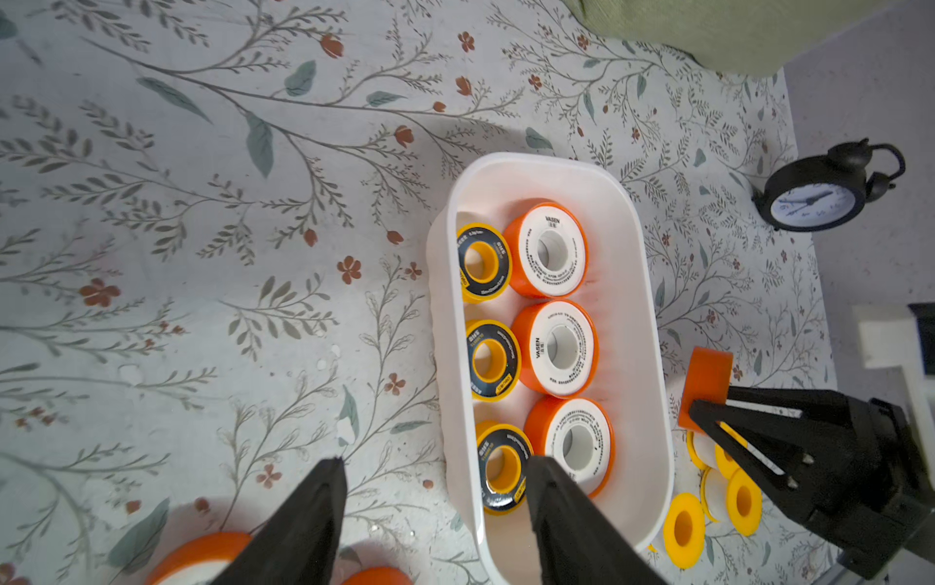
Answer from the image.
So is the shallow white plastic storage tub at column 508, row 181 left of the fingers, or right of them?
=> right
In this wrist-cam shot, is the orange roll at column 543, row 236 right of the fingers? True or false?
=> True
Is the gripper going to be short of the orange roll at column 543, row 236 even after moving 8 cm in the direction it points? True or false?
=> True
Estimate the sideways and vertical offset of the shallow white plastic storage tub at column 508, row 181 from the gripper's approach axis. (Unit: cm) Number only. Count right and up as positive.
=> 4, 5
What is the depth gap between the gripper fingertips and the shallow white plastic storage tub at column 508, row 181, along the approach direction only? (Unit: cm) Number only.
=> 18
